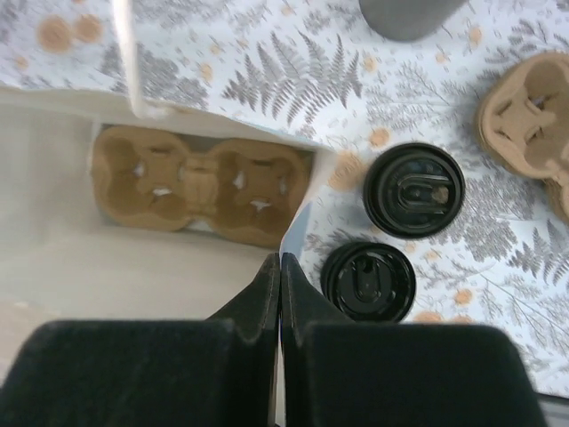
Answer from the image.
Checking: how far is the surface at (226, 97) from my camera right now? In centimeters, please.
39.8cm

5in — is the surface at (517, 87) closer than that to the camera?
nope

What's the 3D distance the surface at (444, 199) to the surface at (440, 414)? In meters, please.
0.305m

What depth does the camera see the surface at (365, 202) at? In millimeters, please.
318mm

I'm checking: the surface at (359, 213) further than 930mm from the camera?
nope

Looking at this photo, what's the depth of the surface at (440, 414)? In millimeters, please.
29mm

